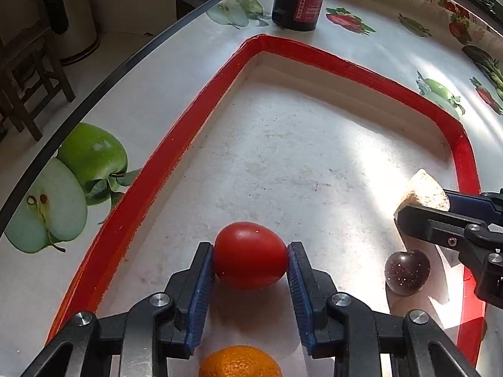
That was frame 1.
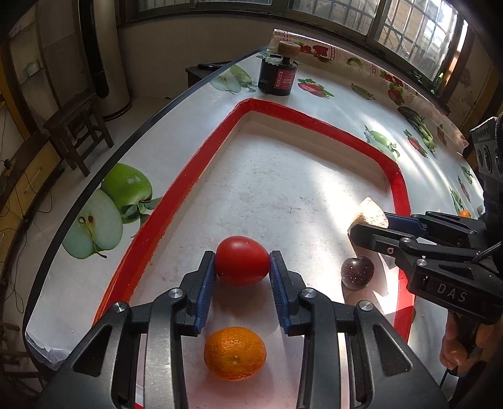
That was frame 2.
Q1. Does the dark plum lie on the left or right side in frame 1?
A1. Right.

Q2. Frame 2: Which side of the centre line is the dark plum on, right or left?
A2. Right.

